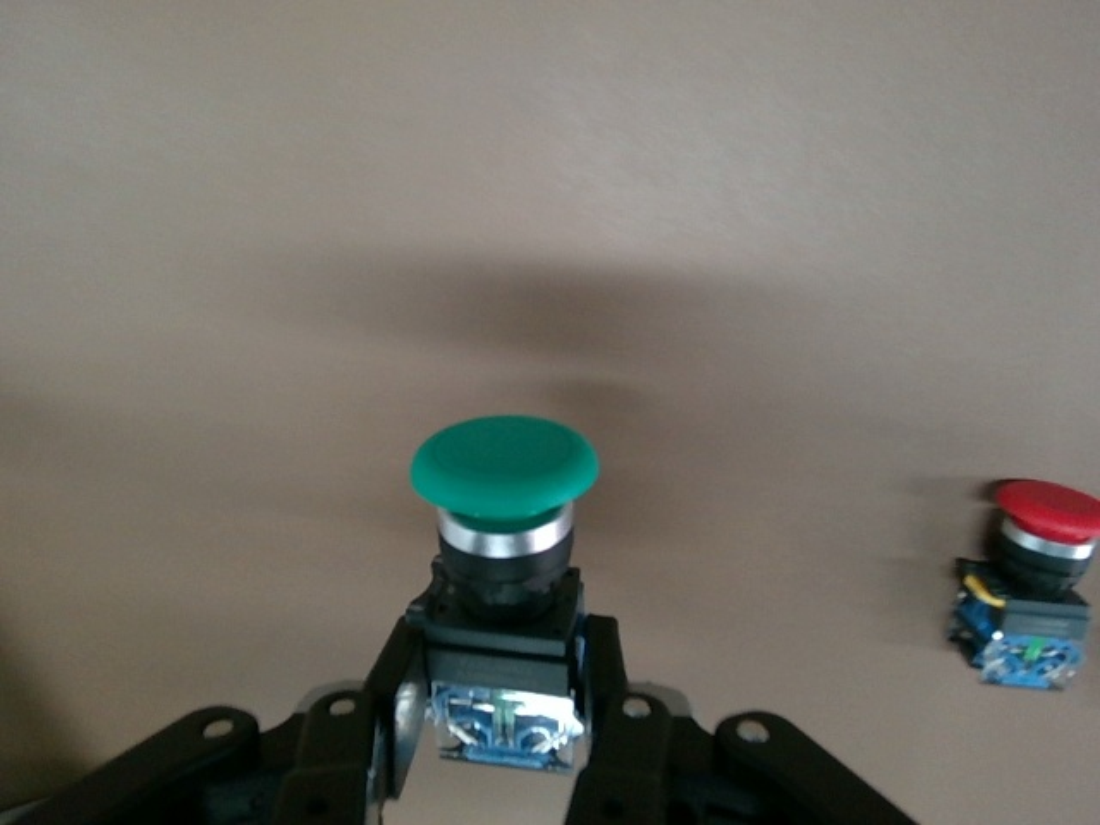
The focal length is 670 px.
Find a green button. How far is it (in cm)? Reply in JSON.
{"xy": [502, 468], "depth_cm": 14.0}
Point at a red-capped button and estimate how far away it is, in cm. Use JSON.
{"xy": [1059, 514], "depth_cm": 24.4}
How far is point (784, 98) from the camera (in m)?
0.239
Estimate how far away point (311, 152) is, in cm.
26.0
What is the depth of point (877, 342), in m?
0.258
